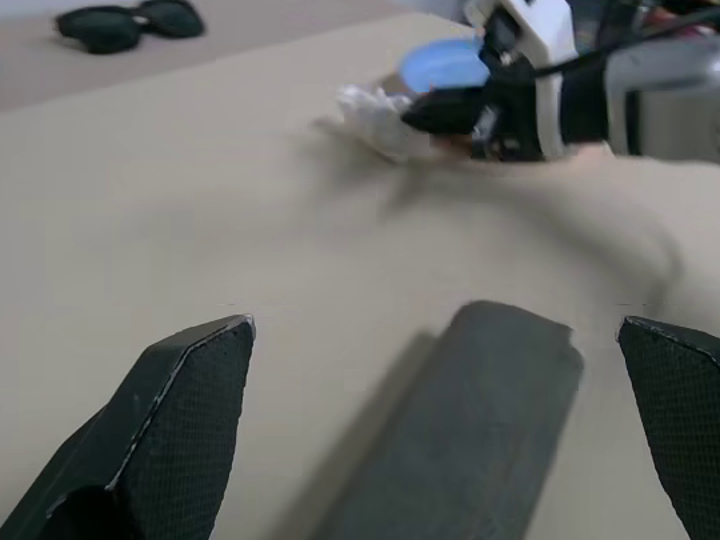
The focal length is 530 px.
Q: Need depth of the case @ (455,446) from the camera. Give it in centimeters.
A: 17.1
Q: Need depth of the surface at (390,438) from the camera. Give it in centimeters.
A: 17.9
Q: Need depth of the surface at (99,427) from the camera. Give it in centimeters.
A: 6.4
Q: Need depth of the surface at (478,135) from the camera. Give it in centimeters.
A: 30.7
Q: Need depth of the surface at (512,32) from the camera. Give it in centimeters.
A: 26.9
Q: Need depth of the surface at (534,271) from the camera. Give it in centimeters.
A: 30.3
